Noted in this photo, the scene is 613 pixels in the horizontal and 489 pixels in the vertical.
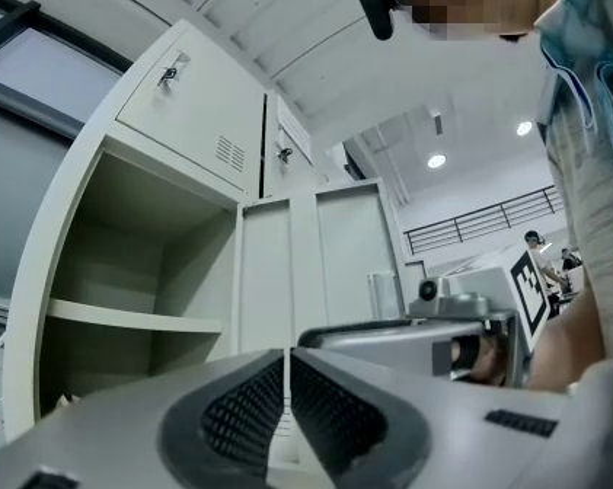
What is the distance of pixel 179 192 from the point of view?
335 mm

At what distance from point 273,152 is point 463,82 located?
70.21 inches

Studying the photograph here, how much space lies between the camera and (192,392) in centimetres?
6.0

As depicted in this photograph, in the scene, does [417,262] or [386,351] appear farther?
[417,262]

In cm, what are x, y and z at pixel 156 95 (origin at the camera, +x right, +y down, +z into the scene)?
(-23.6, -24.3, 26.5)

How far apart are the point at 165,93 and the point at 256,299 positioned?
0.374 m

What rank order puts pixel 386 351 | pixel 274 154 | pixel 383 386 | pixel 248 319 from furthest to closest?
pixel 274 154 → pixel 248 319 → pixel 386 351 → pixel 383 386

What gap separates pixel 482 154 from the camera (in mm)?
4295

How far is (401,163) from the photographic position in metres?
4.773

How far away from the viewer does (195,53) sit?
361 millimetres

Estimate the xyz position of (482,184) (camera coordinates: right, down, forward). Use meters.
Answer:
(4.494, -1.511, 4.753)

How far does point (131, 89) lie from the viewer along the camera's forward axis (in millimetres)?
227

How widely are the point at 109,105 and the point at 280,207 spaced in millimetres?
301

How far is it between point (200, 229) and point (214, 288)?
16.6 cm

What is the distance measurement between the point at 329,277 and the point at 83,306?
1.047 feet

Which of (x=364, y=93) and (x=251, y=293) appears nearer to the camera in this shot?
(x=251, y=293)

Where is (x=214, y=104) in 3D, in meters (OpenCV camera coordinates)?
(-0.182, -0.289, 0.379)

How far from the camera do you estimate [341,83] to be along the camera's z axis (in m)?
1.492

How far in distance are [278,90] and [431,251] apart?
5.250 metres

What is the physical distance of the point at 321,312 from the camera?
0.287m

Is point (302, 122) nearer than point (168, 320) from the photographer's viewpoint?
No

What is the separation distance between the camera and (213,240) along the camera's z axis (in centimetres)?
43.0

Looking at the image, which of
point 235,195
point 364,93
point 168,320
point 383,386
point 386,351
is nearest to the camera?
point 383,386
